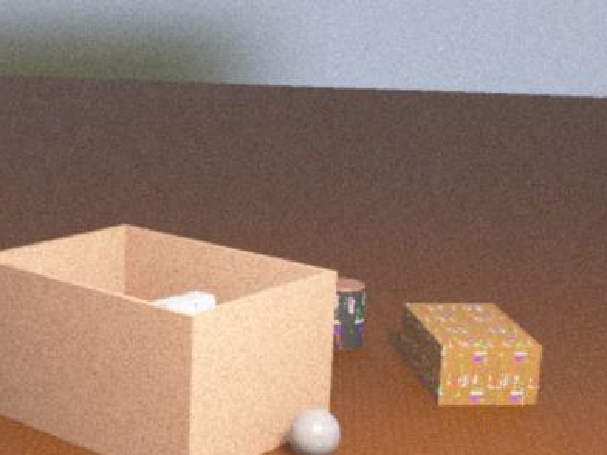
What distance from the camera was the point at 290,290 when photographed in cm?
154.5

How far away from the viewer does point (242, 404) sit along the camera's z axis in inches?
59.05

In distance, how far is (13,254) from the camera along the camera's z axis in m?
1.657

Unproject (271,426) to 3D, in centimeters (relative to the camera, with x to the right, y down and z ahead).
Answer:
(-4.2, 26.2, 156.2)

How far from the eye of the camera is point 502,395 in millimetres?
1781

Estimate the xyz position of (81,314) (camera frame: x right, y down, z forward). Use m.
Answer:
(-0.284, 0.112, 1.503)

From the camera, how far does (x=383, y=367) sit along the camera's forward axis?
6.309 feet

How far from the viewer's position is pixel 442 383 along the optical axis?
5.776 ft

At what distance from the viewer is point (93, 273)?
1.798 metres

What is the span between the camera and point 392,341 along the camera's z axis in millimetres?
2061

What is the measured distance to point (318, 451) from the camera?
1.519 metres
